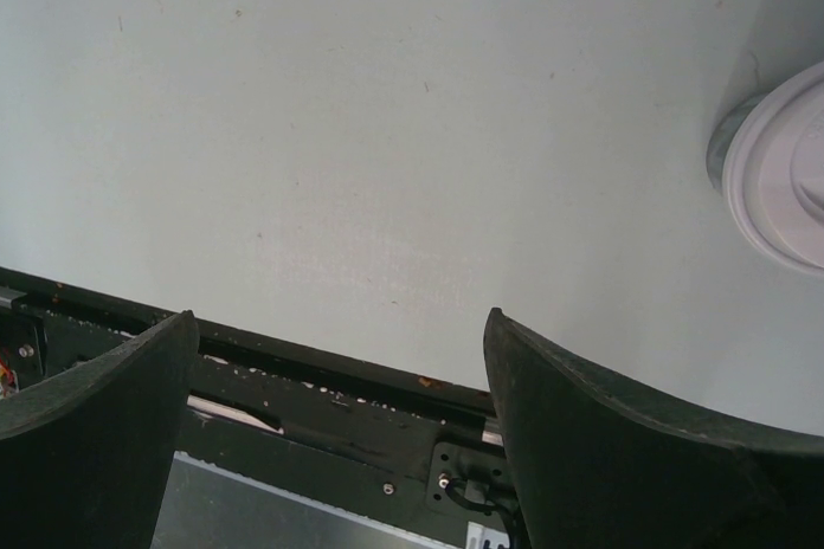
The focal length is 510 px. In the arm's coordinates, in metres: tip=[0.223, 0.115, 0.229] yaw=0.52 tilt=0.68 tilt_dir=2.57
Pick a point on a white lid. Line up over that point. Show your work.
White lid: at (784, 155)
Spot straight below the gripper: (454, 200)
Offset right in the picture ≈ 0.139 m
Offset up in the picture ≈ 0.044 m
Picture right, in the arm's axes = (cos(yaw), sin(yaw)) = (cos(0.52), sin(0.52)) = (0.868, 0.497)
Picture up, in the arm's axes = (-sin(yaw), cos(yaw)) = (-0.497, 0.868)
Move = offset right × picture right + offset up × picture up = 0.139 × (0.868, 0.497) + 0.044 × (-0.497, 0.868) = (0.099, 0.107) m
Goal = tip + move = (0.223, 0.115) + (0.099, 0.107) = (0.322, 0.222) m
Distance to move = √(0.099² + 0.107²) = 0.146 m
Lined up to begin with (within 0.02 m)? 0.146 ≥ 0.02, so no
